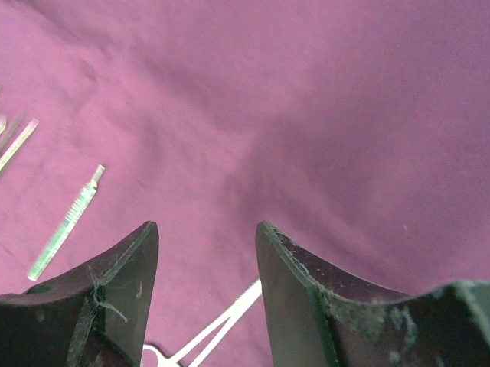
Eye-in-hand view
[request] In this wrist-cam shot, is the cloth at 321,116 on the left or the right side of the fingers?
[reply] Right
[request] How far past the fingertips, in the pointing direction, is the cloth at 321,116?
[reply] 12.0 cm
